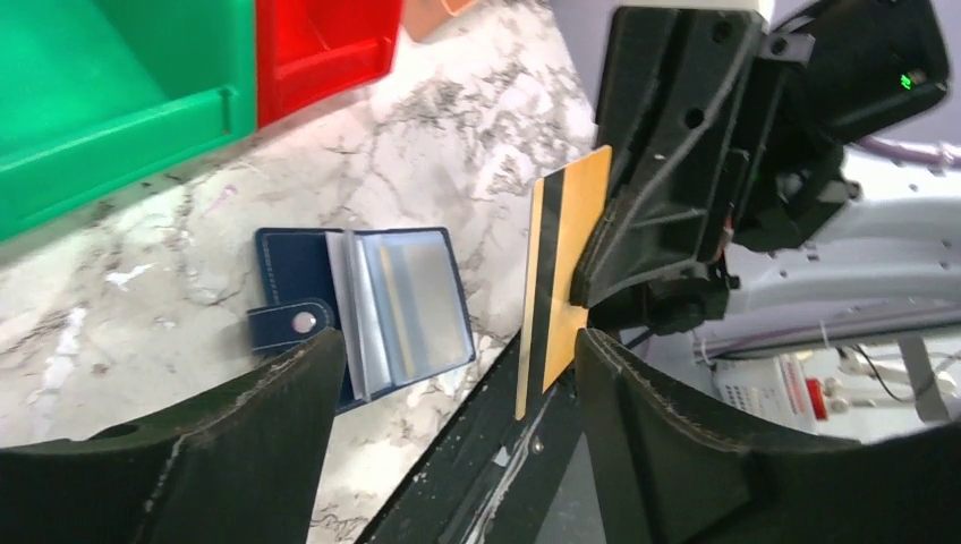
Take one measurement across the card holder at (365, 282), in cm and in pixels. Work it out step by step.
Real size ≈ 10.5 cm
Edge pixels: (362, 231), (362, 402)
Size in pixels = 402 - 231 = 171 px
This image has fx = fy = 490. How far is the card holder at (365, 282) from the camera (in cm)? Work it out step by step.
Depth = focal length · real size / size in pixels = 490 · 10.5 / 171 = 30.1 cm
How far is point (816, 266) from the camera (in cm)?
39.8
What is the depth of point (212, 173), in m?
0.25
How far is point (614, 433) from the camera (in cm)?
10.9
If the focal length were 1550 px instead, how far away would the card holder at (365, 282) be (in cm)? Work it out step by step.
Depth = focal length · real size / size in pixels = 1550 · 10.5 / 171 = 95.2 cm
